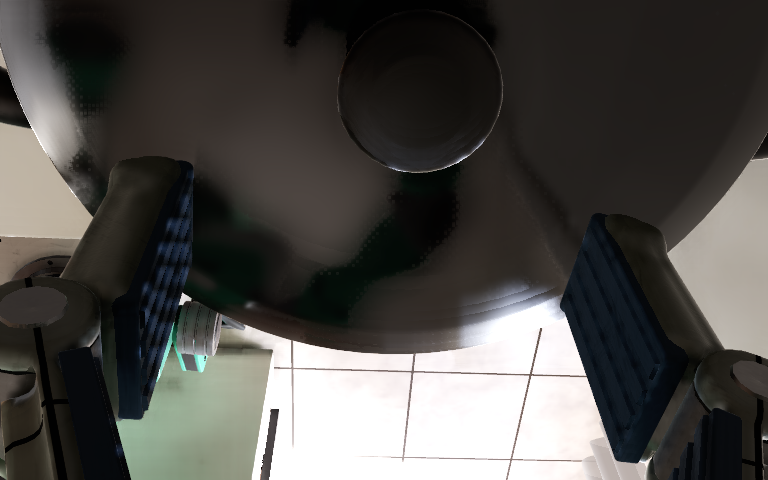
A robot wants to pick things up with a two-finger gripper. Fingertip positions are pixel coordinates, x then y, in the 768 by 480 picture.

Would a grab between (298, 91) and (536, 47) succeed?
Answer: Yes

